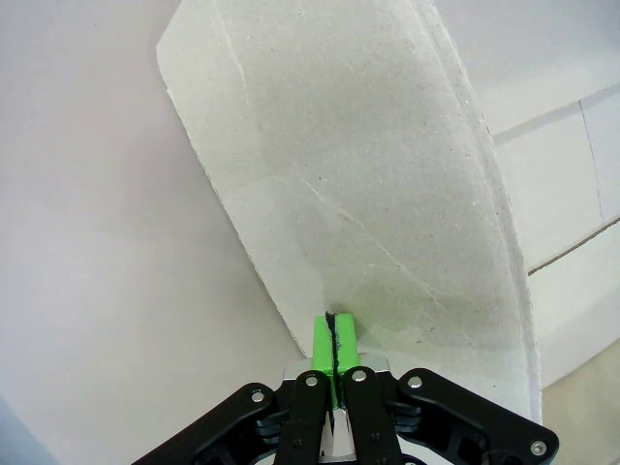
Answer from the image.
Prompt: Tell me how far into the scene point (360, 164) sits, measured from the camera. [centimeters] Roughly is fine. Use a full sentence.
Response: From the viewpoint of this photo, point (360, 164) is 11 centimeters away.

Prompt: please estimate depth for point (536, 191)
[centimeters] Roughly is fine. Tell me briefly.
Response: From the lens, point (536, 191) is about 18 centimeters away.

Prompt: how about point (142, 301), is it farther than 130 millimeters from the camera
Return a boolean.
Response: True

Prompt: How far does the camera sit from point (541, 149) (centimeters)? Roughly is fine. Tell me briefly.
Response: Point (541, 149) appears at a camera distance of 18 centimeters.

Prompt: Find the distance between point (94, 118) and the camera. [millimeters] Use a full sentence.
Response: Seen from the camera, point (94, 118) lies at a depth of 176 millimeters.

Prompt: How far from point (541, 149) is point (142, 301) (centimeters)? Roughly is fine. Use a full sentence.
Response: A string stretched from point (142, 301) to point (541, 149) would measure 27 centimeters.

